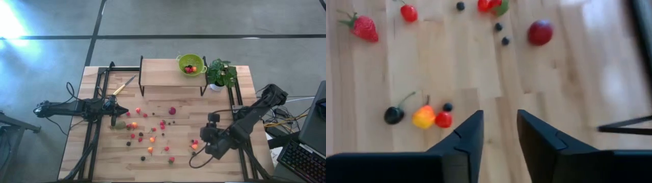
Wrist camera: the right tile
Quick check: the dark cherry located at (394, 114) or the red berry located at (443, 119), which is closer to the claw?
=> red berry
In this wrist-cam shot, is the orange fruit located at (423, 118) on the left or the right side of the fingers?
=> left
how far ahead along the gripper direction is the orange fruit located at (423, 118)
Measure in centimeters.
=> 10.7
